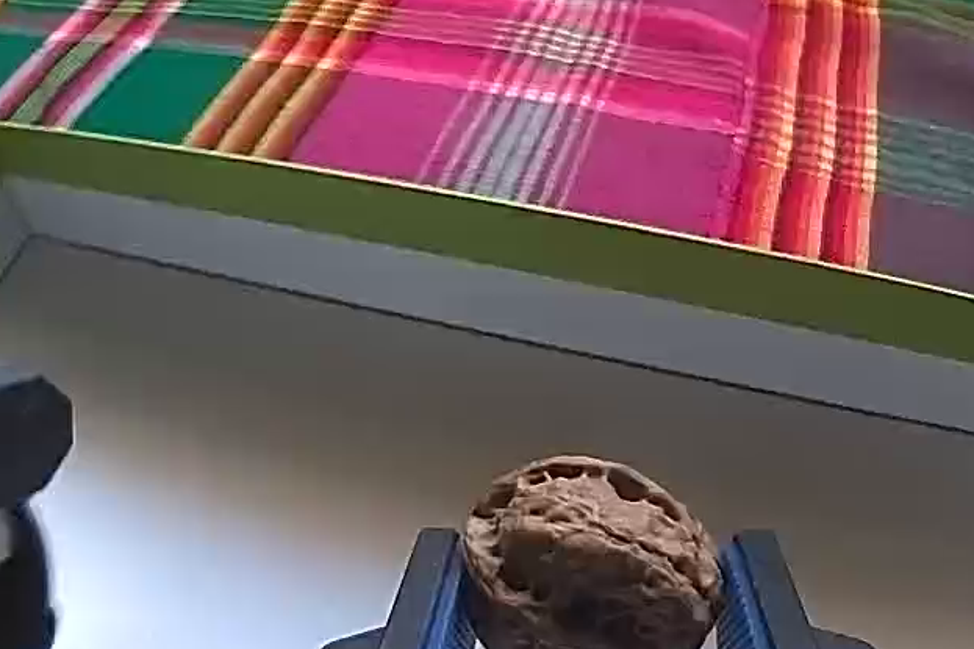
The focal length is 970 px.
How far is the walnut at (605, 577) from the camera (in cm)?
11.0
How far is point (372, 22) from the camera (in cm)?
24.2
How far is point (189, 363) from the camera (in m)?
0.172
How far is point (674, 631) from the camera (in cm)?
10.4
